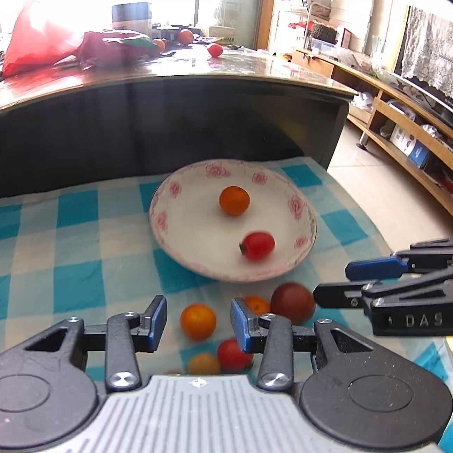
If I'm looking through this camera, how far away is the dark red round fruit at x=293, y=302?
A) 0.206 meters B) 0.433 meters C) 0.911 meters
A
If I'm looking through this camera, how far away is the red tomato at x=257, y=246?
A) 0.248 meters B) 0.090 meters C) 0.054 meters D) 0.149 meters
A
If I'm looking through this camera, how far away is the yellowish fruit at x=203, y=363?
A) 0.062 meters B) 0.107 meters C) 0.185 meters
C
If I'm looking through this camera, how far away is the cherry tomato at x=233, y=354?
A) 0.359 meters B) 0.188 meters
B
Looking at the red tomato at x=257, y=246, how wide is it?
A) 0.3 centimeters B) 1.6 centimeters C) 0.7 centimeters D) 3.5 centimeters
D
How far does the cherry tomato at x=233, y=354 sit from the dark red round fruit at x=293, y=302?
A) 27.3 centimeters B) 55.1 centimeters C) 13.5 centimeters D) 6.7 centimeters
D
